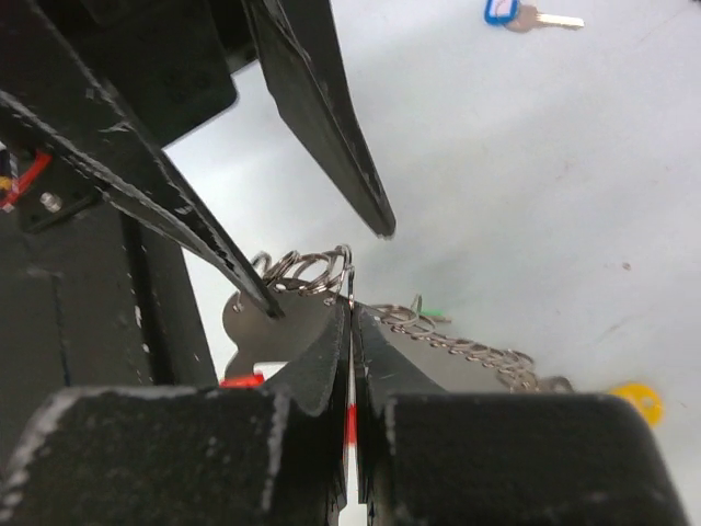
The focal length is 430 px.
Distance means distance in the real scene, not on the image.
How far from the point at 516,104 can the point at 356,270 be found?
156 millimetres

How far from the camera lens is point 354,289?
269 mm

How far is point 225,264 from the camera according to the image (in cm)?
12.1

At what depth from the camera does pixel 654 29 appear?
11.14 inches

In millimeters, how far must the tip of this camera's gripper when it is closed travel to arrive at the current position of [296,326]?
27

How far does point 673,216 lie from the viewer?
0.789 ft

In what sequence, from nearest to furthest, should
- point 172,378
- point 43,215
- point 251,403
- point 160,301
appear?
point 251,403, point 172,378, point 160,301, point 43,215

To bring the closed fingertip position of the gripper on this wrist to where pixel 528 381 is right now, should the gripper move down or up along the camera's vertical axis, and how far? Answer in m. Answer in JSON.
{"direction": "down", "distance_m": 0.044}

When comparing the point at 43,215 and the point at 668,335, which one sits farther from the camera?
the point at 43,215

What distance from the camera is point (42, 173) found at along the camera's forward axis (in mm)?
358

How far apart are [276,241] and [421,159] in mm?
113

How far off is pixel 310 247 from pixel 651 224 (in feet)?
0.669

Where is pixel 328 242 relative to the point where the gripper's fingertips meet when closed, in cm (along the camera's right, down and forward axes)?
(-1.7, -3.2, 13.5)

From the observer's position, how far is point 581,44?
29.2 cm

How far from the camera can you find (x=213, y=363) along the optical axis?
278mm

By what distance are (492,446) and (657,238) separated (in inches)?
10.34

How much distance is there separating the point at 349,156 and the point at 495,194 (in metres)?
0.167

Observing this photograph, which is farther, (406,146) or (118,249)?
(118,249)

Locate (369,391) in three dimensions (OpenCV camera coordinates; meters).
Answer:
(0.003, 0.022, 0.076)

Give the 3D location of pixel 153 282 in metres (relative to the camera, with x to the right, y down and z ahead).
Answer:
(-0.151, 0.012, 0.320)

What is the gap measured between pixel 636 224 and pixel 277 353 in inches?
8.45

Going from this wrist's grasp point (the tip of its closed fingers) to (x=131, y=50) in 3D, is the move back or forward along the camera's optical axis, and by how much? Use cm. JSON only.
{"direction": "back", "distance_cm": 2.5}

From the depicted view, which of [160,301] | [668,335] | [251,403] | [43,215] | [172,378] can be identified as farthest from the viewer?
[43,215]

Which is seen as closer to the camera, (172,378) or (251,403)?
(251,403)

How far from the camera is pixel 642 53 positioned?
27.9 cm

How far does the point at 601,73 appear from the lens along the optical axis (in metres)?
0.281

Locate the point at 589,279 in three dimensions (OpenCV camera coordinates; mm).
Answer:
(132, 8, 239)
